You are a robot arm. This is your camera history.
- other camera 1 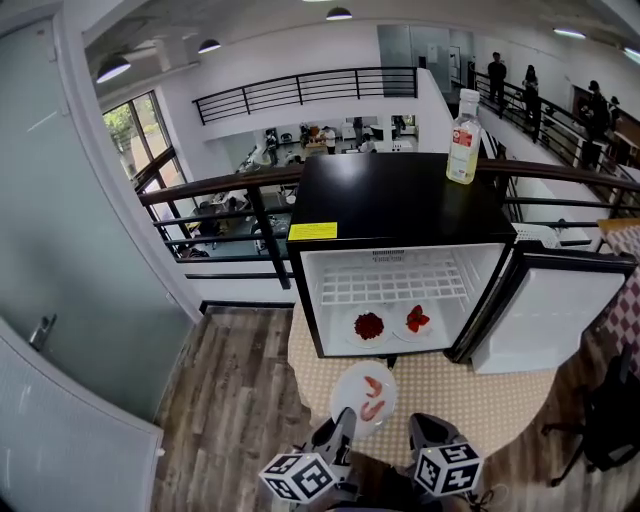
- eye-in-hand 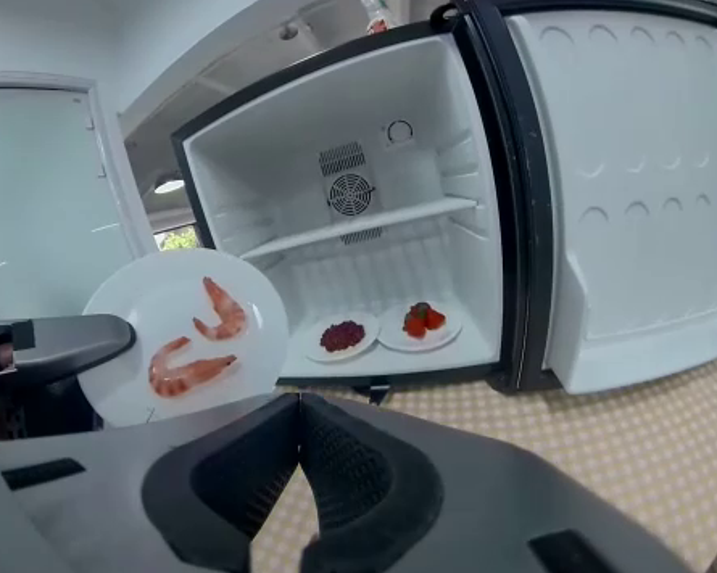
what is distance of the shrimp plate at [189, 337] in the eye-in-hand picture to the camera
13.2 centimeters
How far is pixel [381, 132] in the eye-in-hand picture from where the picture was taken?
42.0 centimeters
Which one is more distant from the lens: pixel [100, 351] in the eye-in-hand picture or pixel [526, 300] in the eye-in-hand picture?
Pixel [526, 300] in the eye-in-hand picture
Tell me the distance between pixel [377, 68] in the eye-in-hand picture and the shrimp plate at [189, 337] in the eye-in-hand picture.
34.4 centimeters
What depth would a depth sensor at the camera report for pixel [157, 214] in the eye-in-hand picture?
286.5 centimeters
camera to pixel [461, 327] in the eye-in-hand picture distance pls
40.3 centimeters
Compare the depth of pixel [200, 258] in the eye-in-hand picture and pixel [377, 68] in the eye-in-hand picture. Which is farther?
Pixel [377, 68] in the eye-in-hand picture
